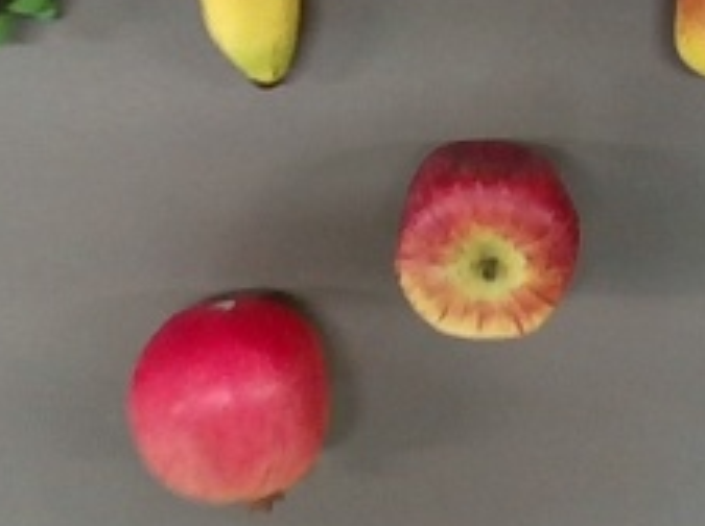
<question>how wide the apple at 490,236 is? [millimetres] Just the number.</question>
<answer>63</answer>
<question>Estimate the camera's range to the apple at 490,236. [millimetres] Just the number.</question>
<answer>420</answer>
